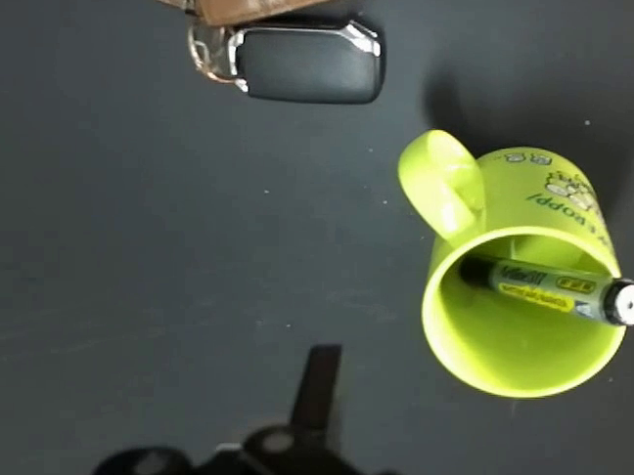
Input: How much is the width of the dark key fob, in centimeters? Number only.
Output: 3.5
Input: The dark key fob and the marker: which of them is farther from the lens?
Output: dark key fob
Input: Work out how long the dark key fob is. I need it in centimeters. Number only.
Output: 7.4
